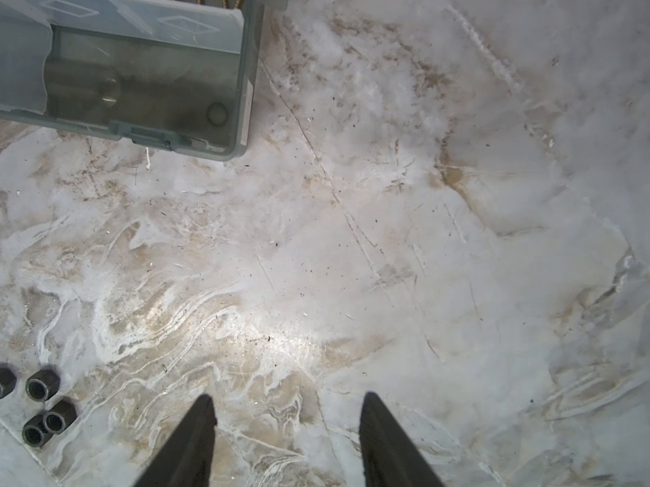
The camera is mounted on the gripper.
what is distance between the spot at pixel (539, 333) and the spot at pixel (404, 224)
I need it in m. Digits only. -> 0.123
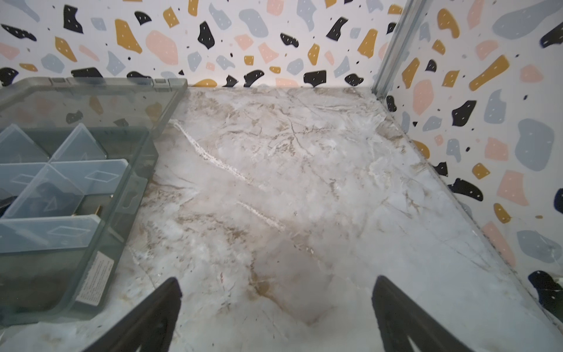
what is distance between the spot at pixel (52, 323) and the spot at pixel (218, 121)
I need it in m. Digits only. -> 0.291
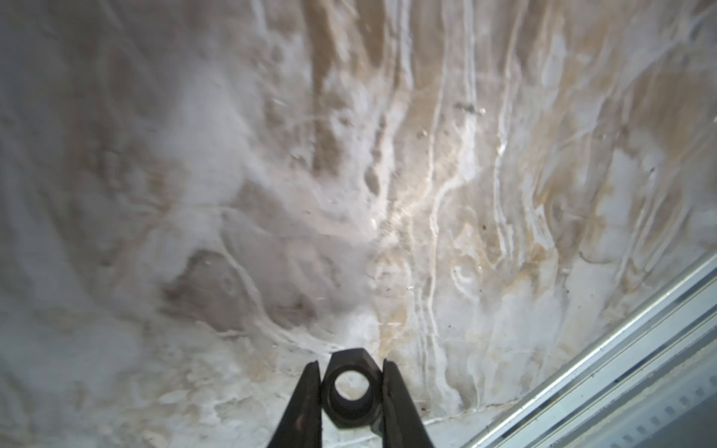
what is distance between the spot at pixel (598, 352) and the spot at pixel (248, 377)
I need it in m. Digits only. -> 0.194
